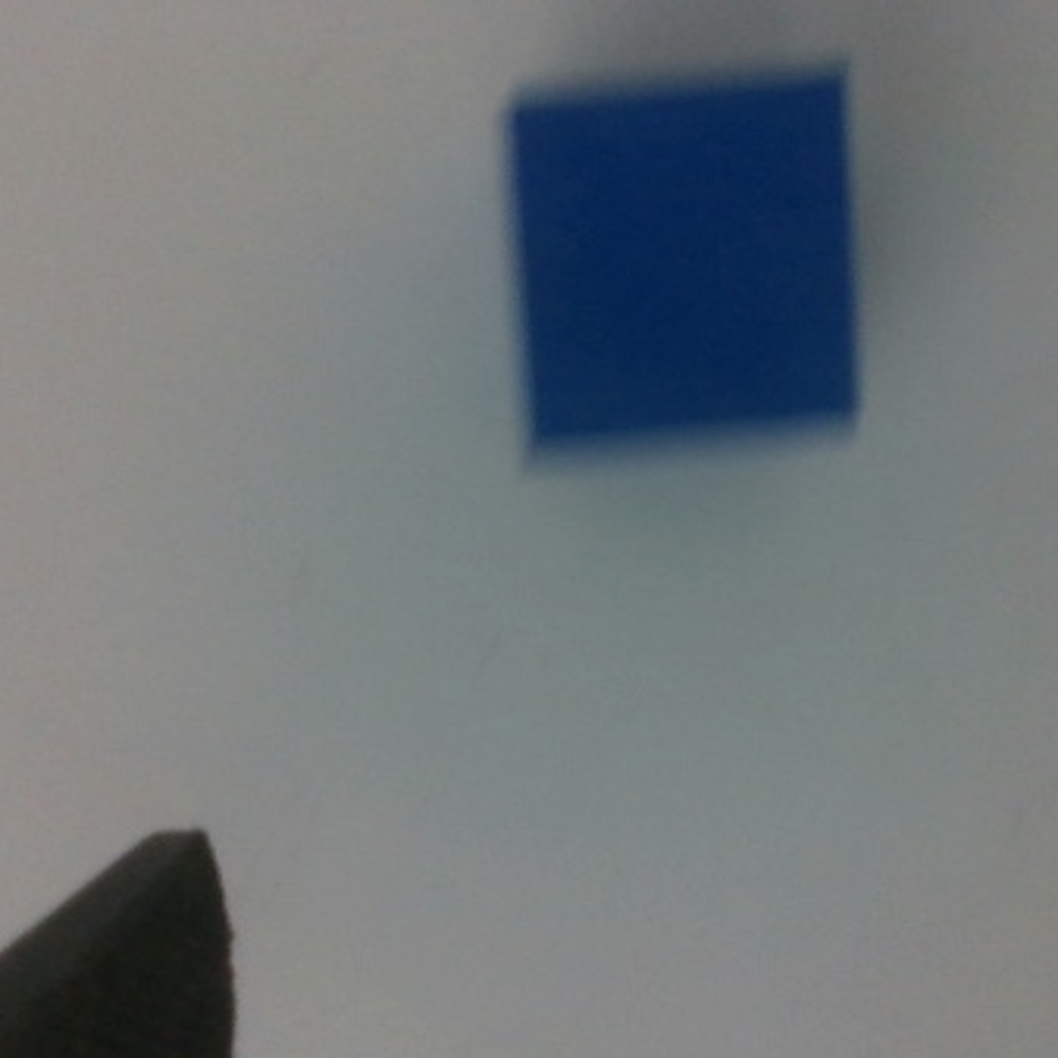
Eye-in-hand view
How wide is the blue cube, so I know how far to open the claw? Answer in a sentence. The blue cube measures 47 millimetres across.
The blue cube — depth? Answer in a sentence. The distance from the camera to the blue cube is 198 millimetres.
